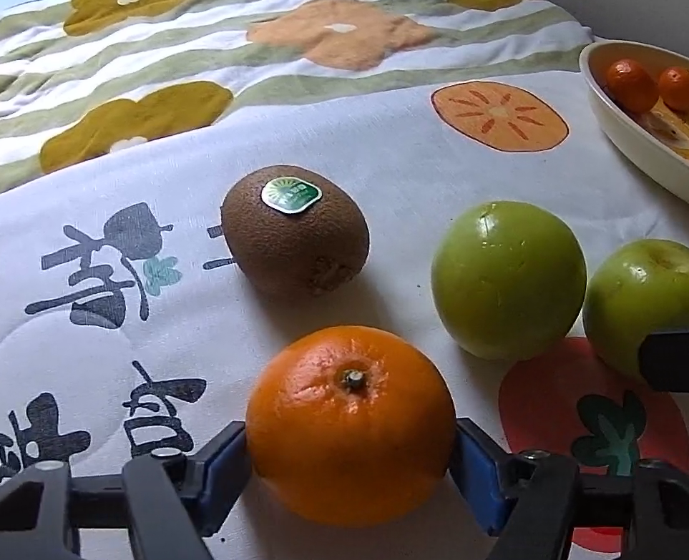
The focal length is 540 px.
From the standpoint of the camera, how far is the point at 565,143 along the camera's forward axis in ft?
0.936

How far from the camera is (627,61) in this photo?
0.298 m

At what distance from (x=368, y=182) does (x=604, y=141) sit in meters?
0.157

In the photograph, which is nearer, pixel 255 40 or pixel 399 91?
pixel 399 91

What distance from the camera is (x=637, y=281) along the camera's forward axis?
0.161 m

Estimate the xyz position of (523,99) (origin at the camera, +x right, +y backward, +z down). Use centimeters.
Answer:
(11.5, -31.8, -11.8)

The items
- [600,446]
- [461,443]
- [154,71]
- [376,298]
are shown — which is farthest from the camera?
[154,71]

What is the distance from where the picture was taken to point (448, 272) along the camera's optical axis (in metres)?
0.168

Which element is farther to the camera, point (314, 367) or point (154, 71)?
point (154, 71)

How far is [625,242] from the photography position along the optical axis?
233mm

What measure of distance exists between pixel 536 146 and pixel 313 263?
16.9 cm

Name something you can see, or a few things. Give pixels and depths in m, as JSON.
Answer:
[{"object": "printed white cloth", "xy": [2, 331], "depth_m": 0.186}, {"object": "orange", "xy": [349, 424], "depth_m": 0.117}]

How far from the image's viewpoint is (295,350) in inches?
5.39

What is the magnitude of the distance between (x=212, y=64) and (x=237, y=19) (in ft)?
0.577

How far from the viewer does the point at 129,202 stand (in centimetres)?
23.8

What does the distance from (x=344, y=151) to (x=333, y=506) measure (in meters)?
0.192

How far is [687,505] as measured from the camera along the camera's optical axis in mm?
77

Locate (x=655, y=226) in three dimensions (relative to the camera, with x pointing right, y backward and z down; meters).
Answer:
(0.161, -0.244, -0.030)
